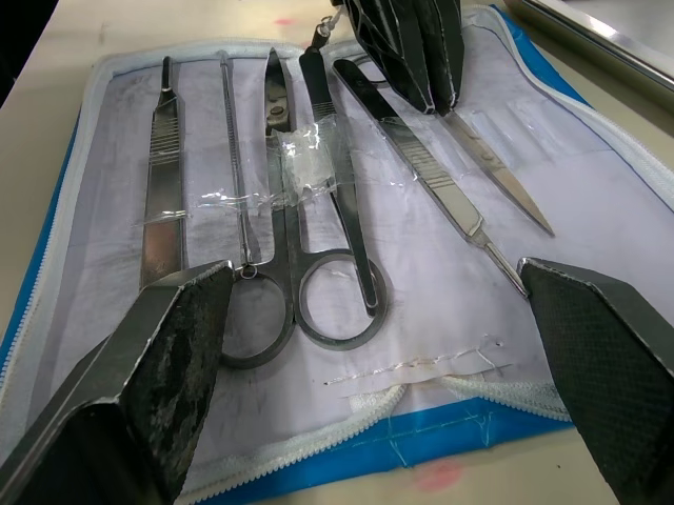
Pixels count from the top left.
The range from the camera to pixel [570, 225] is 11 cm.
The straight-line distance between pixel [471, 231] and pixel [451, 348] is 3 cm.
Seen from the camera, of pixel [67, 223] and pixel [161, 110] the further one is pixel [161, 110].
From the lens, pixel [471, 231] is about 11 cm away.
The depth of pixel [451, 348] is 9 cm.
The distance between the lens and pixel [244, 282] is 11 cm.
